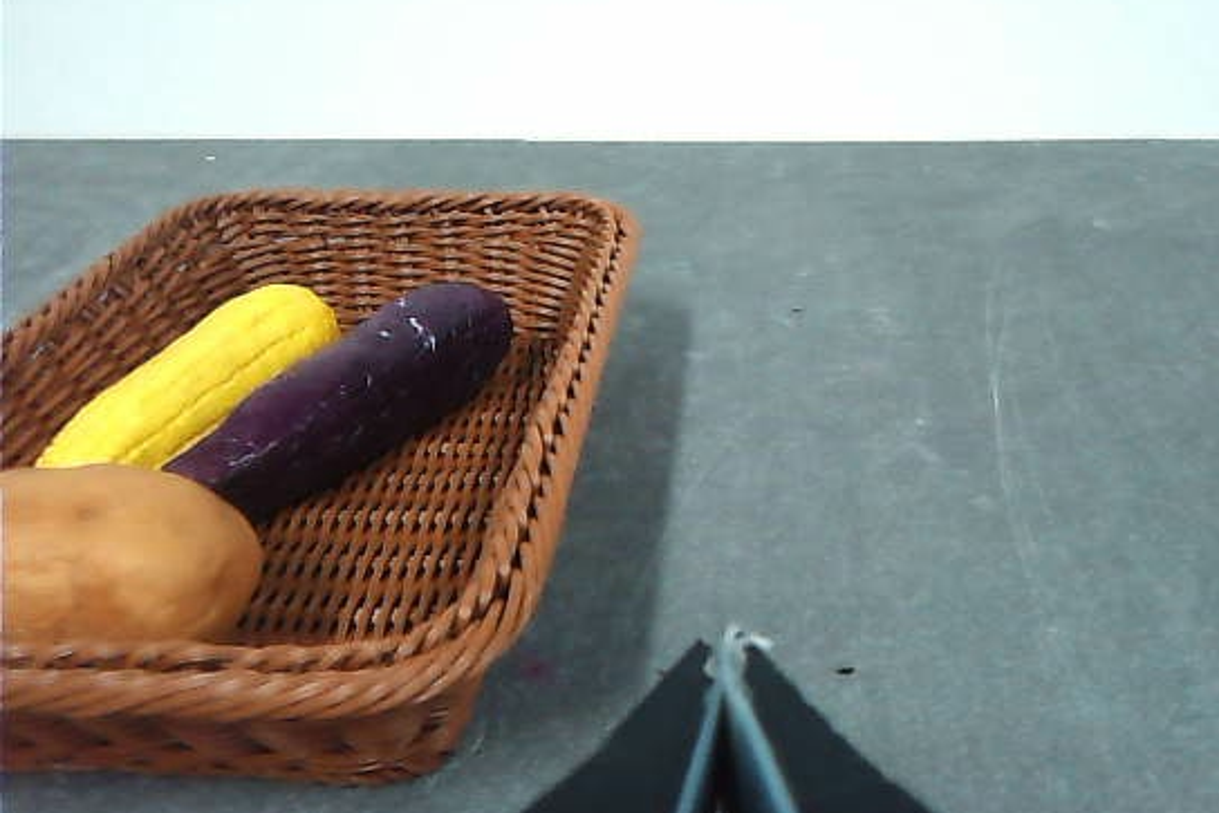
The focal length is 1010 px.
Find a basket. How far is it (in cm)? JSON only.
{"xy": [406, 576], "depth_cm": 31.0}
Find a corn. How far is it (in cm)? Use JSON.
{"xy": [175, 393], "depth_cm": 31.7}
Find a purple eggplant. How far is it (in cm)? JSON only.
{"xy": [426, 352], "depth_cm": 34.8}
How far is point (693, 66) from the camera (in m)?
0.682
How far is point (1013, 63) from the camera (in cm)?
68.1
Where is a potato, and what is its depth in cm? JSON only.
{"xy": [122, 554], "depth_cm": 23.0}
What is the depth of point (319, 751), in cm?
23.4
